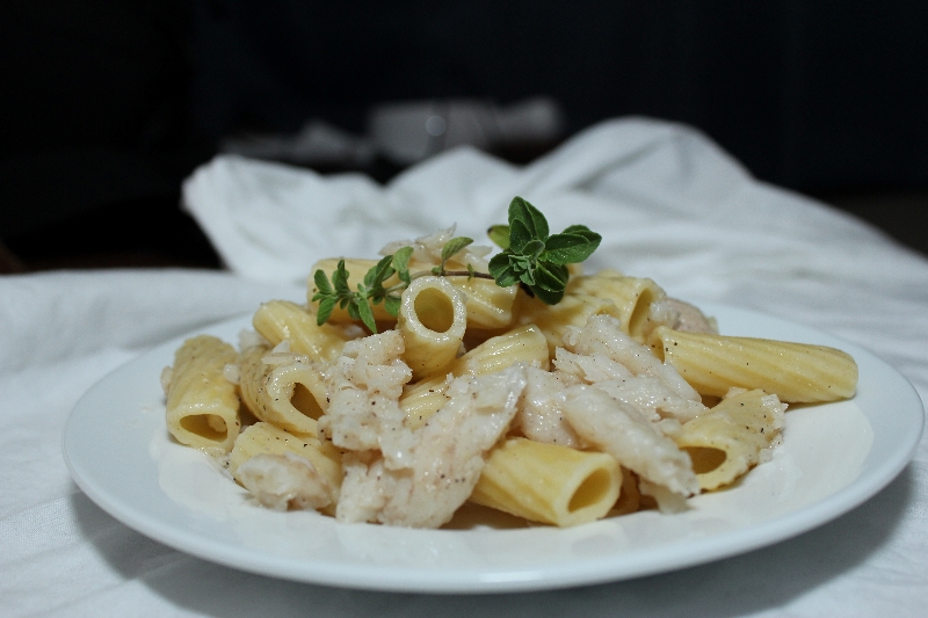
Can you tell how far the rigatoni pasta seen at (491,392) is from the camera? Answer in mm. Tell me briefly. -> Somewhere near 266 millimeters.
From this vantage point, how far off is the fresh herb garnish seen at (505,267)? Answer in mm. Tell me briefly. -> 300 millimeters.
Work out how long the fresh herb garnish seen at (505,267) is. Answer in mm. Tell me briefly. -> 72 millimeters end to end.
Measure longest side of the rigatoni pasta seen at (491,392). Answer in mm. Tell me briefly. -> Around 161 millimeters long.
